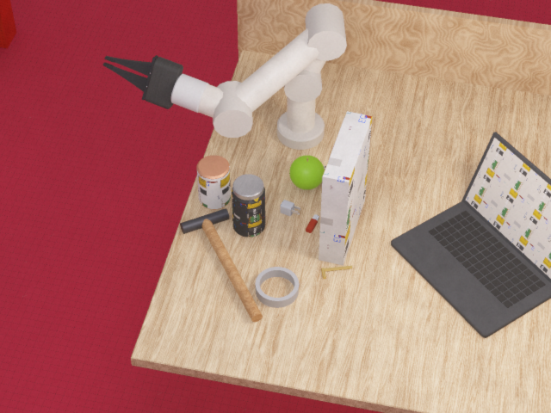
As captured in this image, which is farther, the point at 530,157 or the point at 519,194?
the point at 530,157

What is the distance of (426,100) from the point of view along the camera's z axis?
3.048 m

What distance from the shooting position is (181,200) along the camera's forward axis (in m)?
3.696

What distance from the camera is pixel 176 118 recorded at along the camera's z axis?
3.935m

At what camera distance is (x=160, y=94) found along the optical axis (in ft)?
9.012

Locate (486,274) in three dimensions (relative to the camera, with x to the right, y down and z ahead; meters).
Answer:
(0.461, 0.149, 2.659)

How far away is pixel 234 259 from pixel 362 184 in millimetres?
327

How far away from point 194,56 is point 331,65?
3.607ft

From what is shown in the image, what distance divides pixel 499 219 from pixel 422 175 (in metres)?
0.238

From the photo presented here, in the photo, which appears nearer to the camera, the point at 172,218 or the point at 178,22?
the point at 172,218

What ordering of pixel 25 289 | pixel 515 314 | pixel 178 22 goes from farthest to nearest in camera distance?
pixel 178 22, pixel 25 289, pixel 515 314

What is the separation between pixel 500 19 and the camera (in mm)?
2940

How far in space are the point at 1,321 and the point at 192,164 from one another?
788 mm

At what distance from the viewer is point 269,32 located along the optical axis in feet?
10.195

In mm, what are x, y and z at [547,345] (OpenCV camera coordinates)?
(569, 291, 2548)

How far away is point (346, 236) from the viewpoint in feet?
8.638

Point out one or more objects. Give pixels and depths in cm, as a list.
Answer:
- charger (288, 208): 276.6 cm
- laptop (489, 242): 272.0 cm

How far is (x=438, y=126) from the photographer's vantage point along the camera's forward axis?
117.48 inches
